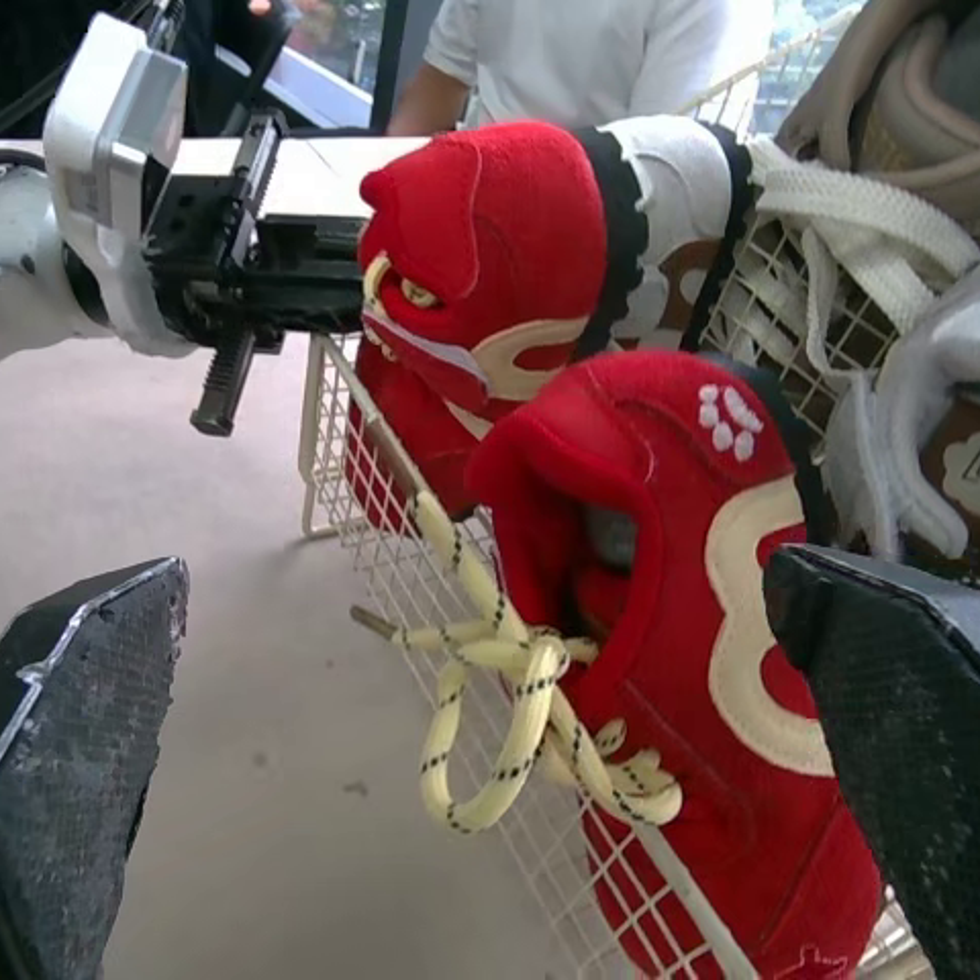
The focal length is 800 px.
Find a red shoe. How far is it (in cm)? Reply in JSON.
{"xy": [525, 246], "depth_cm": 21.3}
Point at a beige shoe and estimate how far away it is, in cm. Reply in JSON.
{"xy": [934, 103], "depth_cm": 21.0}
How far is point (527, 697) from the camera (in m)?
0.144
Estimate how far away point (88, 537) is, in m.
0.339
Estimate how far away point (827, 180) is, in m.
0.230
